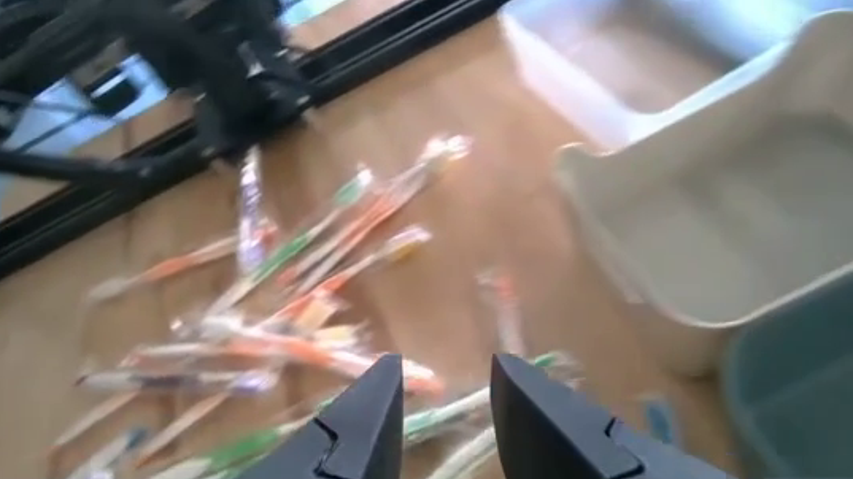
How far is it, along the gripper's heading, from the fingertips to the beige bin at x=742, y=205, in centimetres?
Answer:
about 22.9 cm
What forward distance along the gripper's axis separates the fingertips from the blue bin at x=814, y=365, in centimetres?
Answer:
about 12.9 cm
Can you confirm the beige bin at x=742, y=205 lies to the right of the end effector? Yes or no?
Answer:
yes
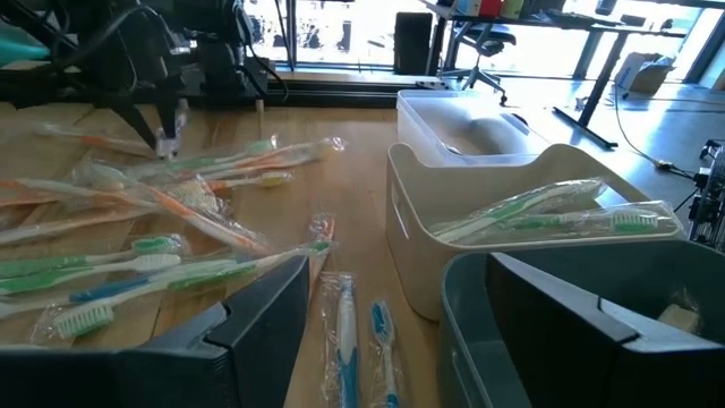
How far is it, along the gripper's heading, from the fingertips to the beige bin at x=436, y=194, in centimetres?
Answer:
about 24.1 cm
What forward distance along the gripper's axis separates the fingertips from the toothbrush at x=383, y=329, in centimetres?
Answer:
about 10.7 cm
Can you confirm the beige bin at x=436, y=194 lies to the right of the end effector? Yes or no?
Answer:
yes
